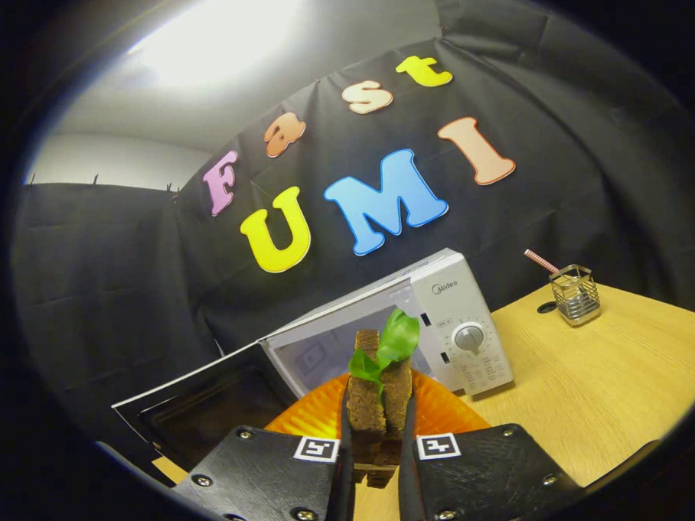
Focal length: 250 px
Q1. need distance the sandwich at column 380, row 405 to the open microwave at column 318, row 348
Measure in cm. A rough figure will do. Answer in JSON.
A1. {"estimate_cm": 52}

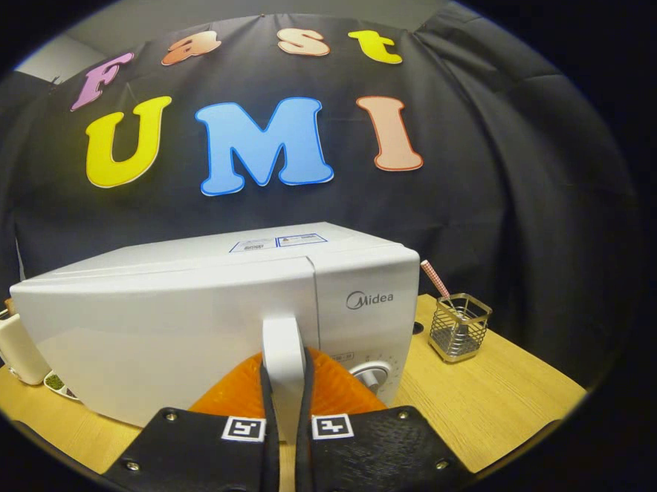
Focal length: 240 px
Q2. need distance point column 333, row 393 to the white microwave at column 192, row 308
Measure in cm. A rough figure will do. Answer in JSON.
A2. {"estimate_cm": 9}

